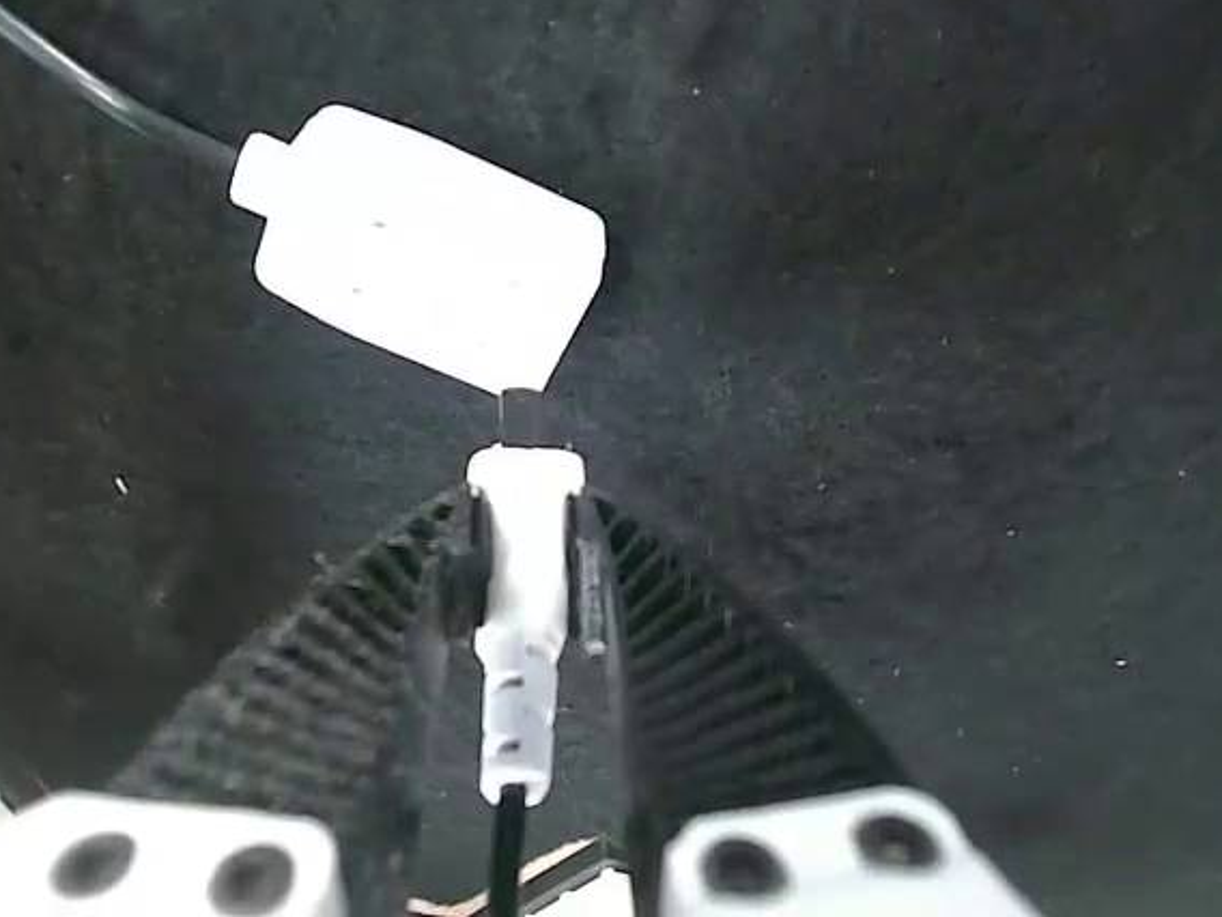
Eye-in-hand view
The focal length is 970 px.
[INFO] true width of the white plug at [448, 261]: 3.2 centimetres
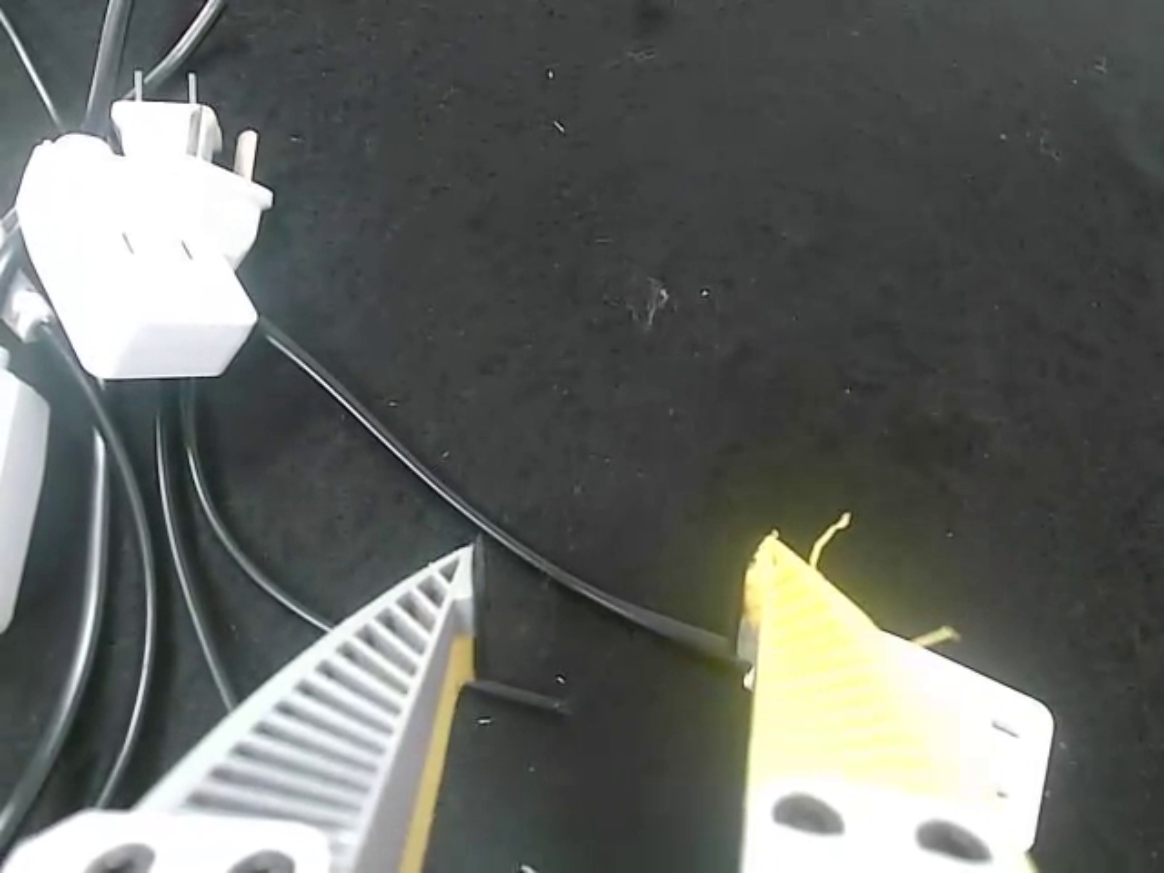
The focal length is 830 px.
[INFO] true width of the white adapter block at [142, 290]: 3.3 centimetres
